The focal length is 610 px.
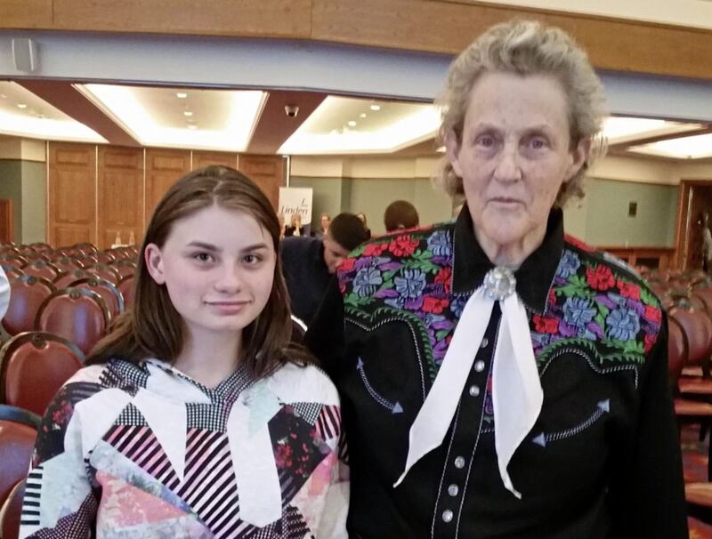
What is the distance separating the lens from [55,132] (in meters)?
14.1

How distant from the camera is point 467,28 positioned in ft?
19.6

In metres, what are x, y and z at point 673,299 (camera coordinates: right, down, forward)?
(2.71, 0.25, 5.23)

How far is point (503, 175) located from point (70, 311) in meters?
3.34

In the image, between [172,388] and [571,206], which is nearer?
[172,388]

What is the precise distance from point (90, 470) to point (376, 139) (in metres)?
13.1

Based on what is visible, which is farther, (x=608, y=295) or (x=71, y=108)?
(x=71, y=108)

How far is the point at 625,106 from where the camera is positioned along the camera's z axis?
6715 mm

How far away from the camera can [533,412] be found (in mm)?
1106

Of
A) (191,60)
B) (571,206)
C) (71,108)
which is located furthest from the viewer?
(71,108)

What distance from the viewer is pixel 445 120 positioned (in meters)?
1.26

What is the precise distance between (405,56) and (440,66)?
0.39 meters

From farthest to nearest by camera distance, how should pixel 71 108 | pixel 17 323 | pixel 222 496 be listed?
pixel 71 108, pixel 17 323, pixel 222 496

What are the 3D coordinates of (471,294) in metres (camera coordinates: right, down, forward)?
(0.23, 0.05, 1.23)

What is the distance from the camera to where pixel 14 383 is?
2.41 meters

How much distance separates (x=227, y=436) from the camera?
1128mm

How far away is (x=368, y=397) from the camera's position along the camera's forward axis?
4.10 feet

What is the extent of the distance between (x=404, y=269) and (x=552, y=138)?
1.30ft

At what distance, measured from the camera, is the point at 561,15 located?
6.25m

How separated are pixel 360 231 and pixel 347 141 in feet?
38.0

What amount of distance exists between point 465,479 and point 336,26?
5.32 m

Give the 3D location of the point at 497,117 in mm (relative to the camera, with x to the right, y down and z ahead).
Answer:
(255, -274, 1109)

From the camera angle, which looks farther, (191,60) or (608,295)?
(191,60)
